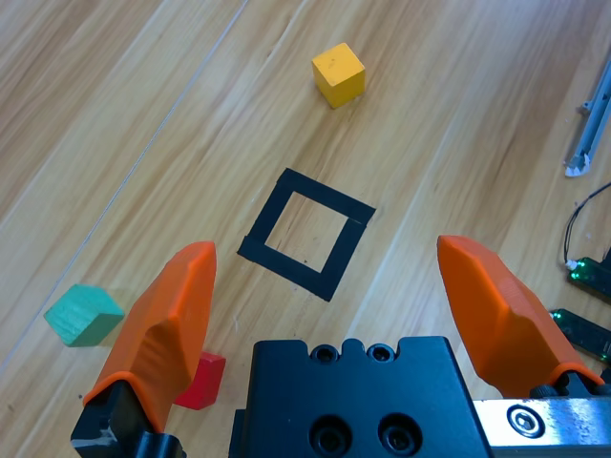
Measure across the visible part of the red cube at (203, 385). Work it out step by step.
True span: about 4.7 cm
Edge pixels: (191, 408), (220, 356)
Span in the image = sqrt((220 - 191)^2 + (408 - 356)^2) = 60 px
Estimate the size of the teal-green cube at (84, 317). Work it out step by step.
True span: about 5.6 cm
Edge pixels: (63, 295), (104, 337)
Span in the image = sqrt((104 - 63)^2 + (337 - 295)^2) = 59 px
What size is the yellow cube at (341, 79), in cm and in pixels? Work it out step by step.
True span: about 5.3 cm
Edge pixels: (326, 52), (353, 98)
Span in the image = sqrt((353 - 326)^2 + (98 - 52)^2) = 53 px
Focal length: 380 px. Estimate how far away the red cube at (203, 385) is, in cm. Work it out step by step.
Depth = focal length * true span / span in the image = 380 * 4.7 / 60 = 29.8 cm
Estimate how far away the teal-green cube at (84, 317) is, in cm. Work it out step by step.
Depth = focal length * true span / span in the image = 380 * 5.6 / 59 = 36.1 cm
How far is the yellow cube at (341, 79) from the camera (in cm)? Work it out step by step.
Depth = focal length * true span / span in the image = 380 * 5.3 / 53 = 38.0 cm
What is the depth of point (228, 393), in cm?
33.8
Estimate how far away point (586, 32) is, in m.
0.396
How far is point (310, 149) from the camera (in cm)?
39.4
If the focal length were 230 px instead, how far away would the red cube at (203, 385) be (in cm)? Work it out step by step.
Depth = focal length * true span / span in the image = 230 * 4.7 / 60 = 18.0 cm
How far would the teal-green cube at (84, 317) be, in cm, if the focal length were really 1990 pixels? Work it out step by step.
Depth = focal length * true span / span in the image = 1990 * 5.6 / 59 = 188.9 cm
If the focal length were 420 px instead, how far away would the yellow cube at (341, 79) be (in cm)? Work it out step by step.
Depth = focal length * true span / span in the image = 420 * 5.3 / 53 = 42.0 cm
